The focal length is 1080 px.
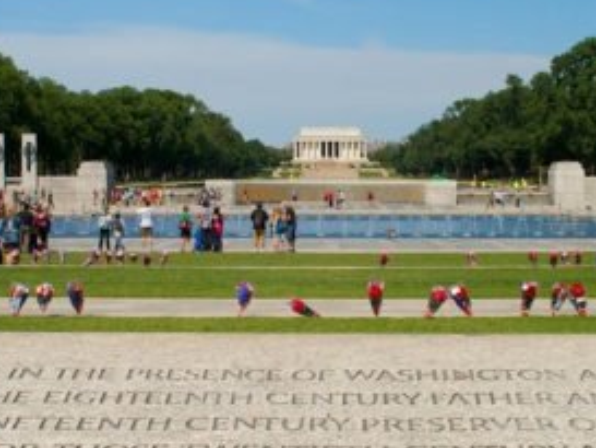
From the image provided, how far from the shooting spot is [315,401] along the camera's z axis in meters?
8.51

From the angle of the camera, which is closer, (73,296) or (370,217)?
(73,296)

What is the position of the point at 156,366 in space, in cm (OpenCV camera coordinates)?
(-118, 119, 908)

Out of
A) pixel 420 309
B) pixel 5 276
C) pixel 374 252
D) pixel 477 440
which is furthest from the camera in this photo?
pixel 374 252

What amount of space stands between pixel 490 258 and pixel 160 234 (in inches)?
913

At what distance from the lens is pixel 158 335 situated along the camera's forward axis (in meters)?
9.77

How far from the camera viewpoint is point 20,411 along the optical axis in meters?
8.47

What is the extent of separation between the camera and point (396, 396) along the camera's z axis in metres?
8.60

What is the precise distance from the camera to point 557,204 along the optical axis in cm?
7548

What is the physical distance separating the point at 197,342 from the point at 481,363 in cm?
249

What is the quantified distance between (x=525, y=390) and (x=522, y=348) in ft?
2.42

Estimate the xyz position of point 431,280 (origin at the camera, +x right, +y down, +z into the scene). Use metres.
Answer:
(2.68, 1.14, 21.64)

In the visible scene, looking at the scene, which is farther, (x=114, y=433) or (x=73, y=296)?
(x=73, y=296)

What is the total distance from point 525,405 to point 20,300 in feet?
24.0

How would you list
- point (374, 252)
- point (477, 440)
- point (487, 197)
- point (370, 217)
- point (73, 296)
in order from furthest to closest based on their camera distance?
point (487, 197) → point (370, 217) → point (374, 252) → point (73, 296) → point (477, 440)

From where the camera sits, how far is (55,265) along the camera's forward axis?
2641cm

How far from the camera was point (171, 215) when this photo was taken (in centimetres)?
7068

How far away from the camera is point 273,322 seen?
526 inches

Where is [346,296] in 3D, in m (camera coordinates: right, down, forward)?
(0.86, 1.29, 19.33)

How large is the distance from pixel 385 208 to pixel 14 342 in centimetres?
6612

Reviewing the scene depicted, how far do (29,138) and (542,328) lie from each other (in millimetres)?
69786

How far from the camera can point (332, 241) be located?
3998cm

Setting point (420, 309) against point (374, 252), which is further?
point (374, 252)
